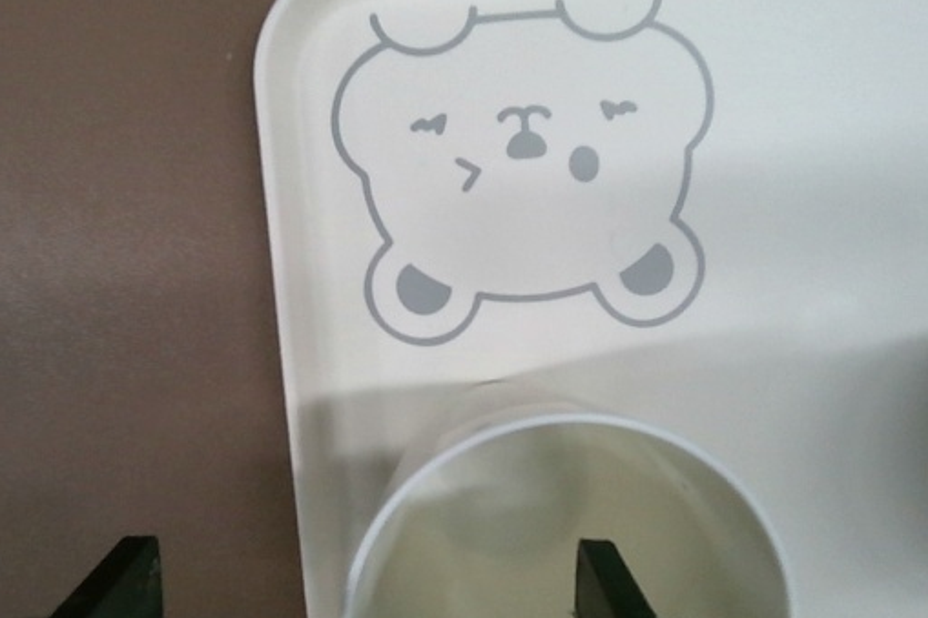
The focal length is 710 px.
From the camera's view, which way should the gripper move to get away from the bear drawing near 525,166: right or left? -> Left
If the gripper must move toward the white cup near 553,597, should it shift right or left in this view? -> Right
